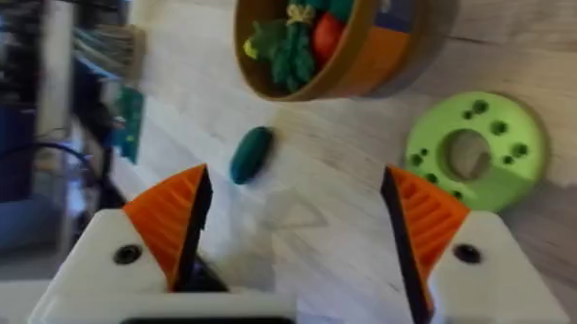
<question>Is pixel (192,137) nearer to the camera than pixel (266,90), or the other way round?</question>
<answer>pixel (266,90)</answer>
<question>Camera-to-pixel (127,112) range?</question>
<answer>33.6 inches</answer>
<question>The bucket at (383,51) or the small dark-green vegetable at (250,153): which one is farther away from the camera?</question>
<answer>the small dark-green vegetable</answer>
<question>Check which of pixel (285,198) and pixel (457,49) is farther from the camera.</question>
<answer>pixel (285,198)</answer>
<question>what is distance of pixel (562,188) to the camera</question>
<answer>8.8 inches</answer>
